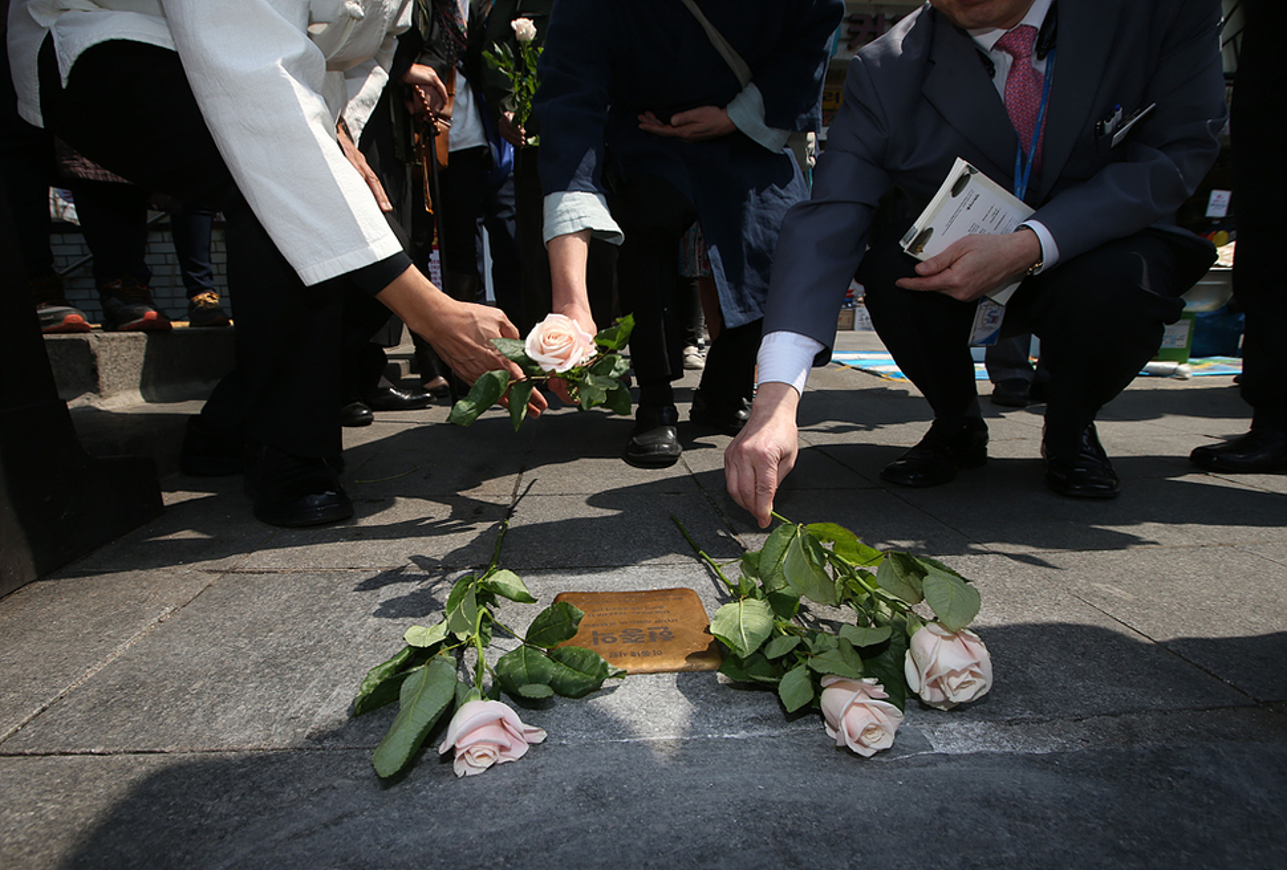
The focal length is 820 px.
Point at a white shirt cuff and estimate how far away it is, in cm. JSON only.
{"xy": [579, 216], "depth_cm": 126.6}
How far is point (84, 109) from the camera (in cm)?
119.6
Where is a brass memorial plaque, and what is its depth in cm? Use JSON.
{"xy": [646, 630], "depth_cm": 90.2}
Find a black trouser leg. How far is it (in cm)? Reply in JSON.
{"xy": [256, 268], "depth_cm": 118.5}
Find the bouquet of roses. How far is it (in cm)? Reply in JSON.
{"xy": [845, 647], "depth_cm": 75.8}
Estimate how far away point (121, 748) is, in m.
0.735
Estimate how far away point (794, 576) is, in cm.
79.5
